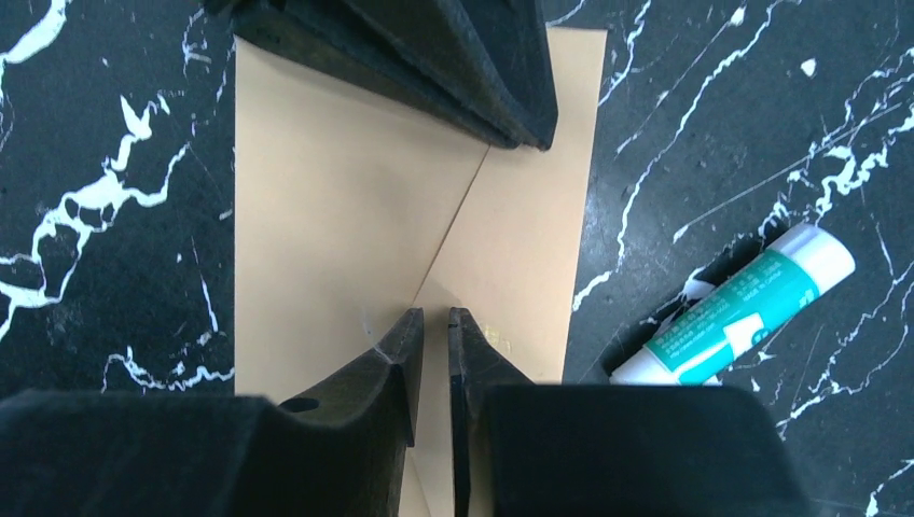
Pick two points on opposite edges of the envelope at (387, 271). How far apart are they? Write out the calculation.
Actual size ≈ 11.0 cm
Endpoints: (237, 270), (575, 273)
Apparent size = √((575 − 237)² + (273 − 270)²) = 338 px
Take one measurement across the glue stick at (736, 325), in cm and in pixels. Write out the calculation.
Actual size ≈ 1.9 cm
Endpoints: (711, 292), (752, 346)
Apparent size = √((752 − 711)² + (346 − 292)²) = 68 px
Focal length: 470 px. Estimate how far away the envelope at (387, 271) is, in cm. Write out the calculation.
Depth = focal length × actual size ÷ apparent size = 470 × 11.0 ÷ 338 = 15.3 cm
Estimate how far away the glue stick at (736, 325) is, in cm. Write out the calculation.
Depth = focal length × actual size ÷ apparent size = 470 × 1.9 ÷ 68 = 13.1 cm
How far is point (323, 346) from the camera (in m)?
0.15
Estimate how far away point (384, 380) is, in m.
0.09
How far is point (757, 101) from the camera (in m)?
0.14
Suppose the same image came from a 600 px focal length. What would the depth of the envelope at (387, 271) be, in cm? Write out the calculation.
Depth = focal length × actual size ÷ apparent size = 600 × 11.0 ÷ 338 = 19.5 cm
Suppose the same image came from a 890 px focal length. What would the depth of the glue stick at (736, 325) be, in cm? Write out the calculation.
Depth = focal length × actual size ÷ apparent size = 890 × 1.9 ÷ 68 = 24.9 cm
